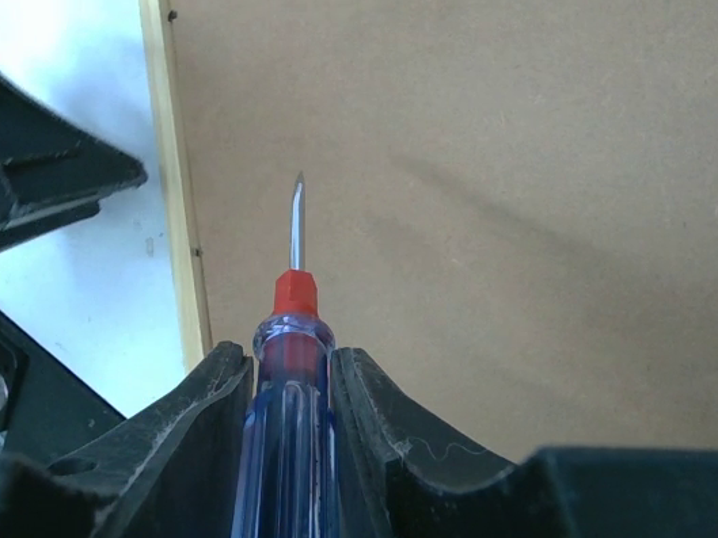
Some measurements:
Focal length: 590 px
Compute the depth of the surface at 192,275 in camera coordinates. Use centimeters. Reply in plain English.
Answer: The depth of the surface at 192,275 is 33 cm.
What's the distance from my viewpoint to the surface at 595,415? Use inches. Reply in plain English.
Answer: The surface at 595,415 sits 9 in from the camera.
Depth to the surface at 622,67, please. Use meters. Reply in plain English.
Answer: The distance between the lens and the surface at 622,67 is 0.23 m.
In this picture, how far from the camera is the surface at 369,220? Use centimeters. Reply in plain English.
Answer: Relative to the camera, the surface at 369,220 sits at a depth of 28 cm.
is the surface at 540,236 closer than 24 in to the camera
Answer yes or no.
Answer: Yes
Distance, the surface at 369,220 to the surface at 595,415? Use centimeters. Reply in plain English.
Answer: Between the surface at 369,220 and the surface at 595,415, the distance is 12 cm.
